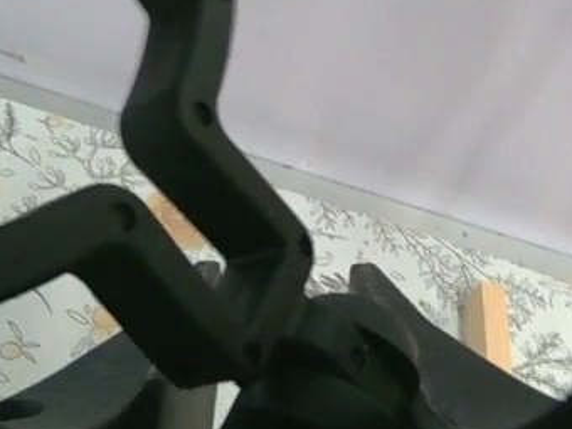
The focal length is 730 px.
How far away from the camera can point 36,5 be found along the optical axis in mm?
366

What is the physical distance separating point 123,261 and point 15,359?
243mm

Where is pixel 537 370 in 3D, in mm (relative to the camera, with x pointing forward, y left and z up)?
(356, -124, -76)

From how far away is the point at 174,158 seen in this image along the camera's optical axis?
0.102 metres

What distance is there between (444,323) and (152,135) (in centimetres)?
28.4

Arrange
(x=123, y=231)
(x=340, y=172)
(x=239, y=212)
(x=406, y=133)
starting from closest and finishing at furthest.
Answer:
1. (x=123, y=231)
2. (x=239, y=212)
3. (x=406, y=133)
4. (x=340, y=172)

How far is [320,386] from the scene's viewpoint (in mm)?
93

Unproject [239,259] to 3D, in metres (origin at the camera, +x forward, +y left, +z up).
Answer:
(0.111, 0.007, -0.007)

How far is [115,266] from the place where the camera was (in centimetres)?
8.7

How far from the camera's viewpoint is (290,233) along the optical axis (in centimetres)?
11.1

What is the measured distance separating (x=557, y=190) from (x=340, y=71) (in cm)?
13.6

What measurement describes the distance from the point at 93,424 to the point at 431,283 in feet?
1.062

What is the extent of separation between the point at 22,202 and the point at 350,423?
0.969 feet

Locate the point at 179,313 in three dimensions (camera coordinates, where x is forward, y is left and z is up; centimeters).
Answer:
(8.9, 1.3, -1.2)

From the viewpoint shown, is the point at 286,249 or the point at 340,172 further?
the point at 340,172

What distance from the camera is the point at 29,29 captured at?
0.378 m

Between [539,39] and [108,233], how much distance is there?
0.278m

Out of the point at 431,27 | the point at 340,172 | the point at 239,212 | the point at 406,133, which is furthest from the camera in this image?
the point at 340,172

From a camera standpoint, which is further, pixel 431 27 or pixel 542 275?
pixel 542 275

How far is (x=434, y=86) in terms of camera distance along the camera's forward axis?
34.9 cm

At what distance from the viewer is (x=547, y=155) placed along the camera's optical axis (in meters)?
0.367

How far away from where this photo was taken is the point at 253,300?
0.332 feet

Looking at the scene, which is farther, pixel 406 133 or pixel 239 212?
pixel 406 133
